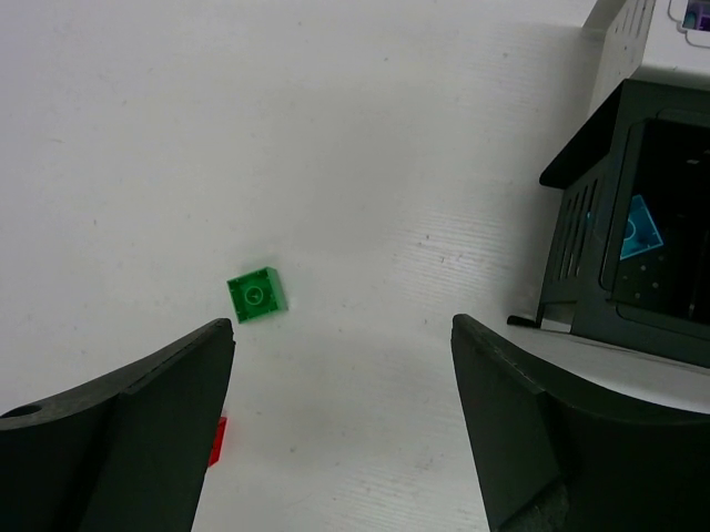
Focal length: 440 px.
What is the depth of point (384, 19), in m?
0.330
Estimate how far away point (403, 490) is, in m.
0.296
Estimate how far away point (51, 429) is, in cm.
6.2
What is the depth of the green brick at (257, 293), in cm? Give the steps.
Real size ≈ 3.5 cm
Edges: (233, 301), (281, 287)
Apparent size = √((281 - 233)² + (301 - 287)²) = 50 px
Depth = focal length · real size / apparent size = 440 · 3.5 / 50 = 30.8 cm
